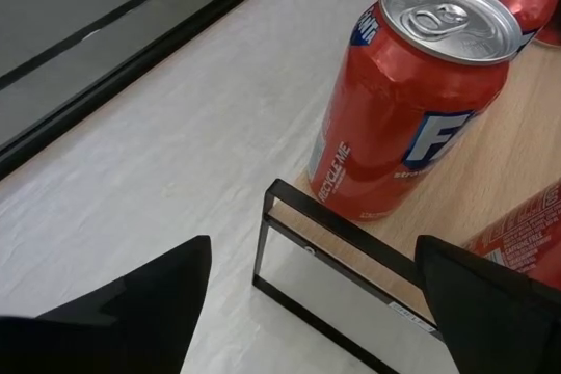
Question: what correction lines the end effector up with the can at <423, 74>? horizontal and vertical
1) 41 millimetres to the right and 53 millimetres up 2) 41 millimetres to the right and 53 millimetres down 3) 41 millimetres to the left and 53 millimetres up 4) 41 millimetres to the left and 53 millimetres down
Answer: 1

Question: Which way should the end effector shift to line up with the red canned beverage at <548, 240>, left or right?
1) right 2) left
Answer: 1

Question: Would a 50 millimetres advance of the TCP along its approach vector fall short of the red canned beverage at <548, 240>?
1) Yes 2) No
Answer: 2

Question: From the tips of the fingers, how far forward along the approach axis is the can at <423, 74>?
1) 29 millimetres 2) 17 millimetres
Answer: 1

